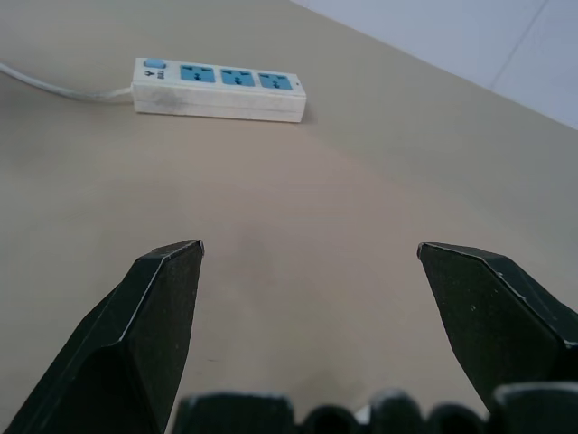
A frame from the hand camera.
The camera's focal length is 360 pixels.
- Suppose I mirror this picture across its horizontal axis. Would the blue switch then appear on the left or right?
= left
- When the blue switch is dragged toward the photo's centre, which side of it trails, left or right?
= left
